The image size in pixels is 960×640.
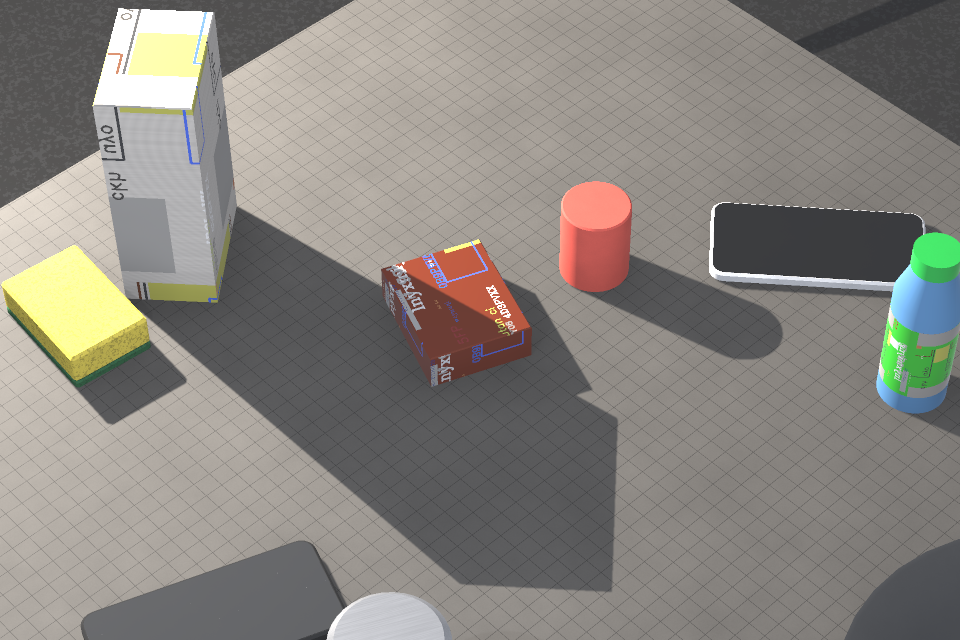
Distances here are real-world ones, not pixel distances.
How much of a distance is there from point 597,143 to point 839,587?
0.41m

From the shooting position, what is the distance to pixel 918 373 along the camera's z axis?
4.736 feet

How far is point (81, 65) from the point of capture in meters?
2.89

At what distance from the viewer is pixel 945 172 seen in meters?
1.62

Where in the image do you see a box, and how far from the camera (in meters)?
(456, 312), 1.496 meters

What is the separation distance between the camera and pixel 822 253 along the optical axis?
1557 mm

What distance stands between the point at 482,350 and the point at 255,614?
0.779 ft

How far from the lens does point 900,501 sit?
1.42m

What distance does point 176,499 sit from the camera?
1.43m

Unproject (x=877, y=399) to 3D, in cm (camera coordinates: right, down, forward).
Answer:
(25.3, 5.1, 148.0)

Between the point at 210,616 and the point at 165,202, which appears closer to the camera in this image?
the point at 210,616

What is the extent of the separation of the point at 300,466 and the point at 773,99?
0.47 m

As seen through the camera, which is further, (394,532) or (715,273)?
(715,273)

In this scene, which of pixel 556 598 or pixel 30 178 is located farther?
pixel 30 178

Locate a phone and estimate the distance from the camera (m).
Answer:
(231,603), 1.365 m

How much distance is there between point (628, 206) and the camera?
1.52 meters

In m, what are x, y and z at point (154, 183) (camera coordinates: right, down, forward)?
(-0.205, -0.086, 1.462)

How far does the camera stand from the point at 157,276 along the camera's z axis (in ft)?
5.00

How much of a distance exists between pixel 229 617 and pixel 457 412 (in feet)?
0.69
